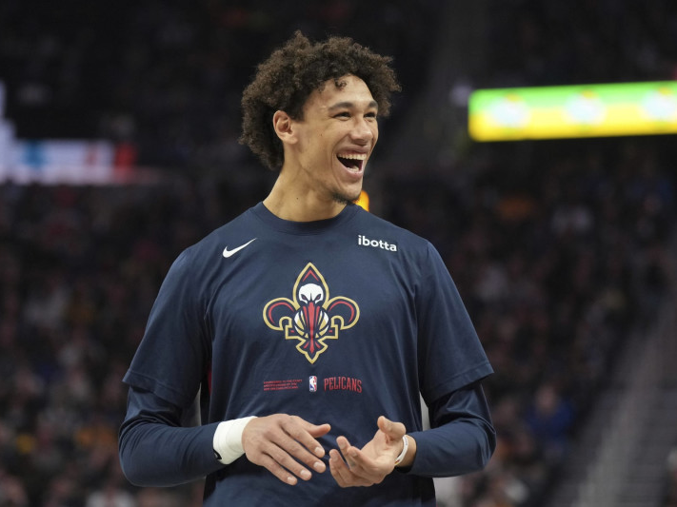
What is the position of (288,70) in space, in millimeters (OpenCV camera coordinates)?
(-147, -531, 6790)

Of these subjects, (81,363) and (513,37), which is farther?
(513,37)

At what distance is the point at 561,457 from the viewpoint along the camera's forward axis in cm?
2757

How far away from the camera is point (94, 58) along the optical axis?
1888 inches

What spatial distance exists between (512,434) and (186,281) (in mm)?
21016

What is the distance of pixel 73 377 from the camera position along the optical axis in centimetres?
3095

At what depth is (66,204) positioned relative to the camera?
39.6m

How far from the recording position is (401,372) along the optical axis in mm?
6460

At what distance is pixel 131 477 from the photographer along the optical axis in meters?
6.53

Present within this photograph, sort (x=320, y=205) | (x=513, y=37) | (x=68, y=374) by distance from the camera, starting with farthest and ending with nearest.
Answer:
(x=513, y=37), (x=68, y=374), (x=320, y=205)

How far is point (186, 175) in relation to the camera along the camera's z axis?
4270 cm

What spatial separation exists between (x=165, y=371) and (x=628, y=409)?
23.0 metres

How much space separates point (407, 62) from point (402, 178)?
6693 millimetres

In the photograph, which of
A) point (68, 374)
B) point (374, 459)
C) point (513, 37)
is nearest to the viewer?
point (374, 459)

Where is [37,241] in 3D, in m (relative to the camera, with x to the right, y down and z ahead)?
(-4.81, -0.20, 37.36)

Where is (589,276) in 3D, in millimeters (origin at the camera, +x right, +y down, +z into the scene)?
(3569, 324, 33143)

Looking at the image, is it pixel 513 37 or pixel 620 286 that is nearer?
pixel 620 286

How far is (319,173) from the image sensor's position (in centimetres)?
668

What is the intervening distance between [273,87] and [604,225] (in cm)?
2854

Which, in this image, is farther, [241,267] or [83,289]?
[83,289]

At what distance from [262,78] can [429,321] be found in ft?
3.00

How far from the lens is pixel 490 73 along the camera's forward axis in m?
44.7

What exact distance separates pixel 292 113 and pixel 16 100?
38.5 meters
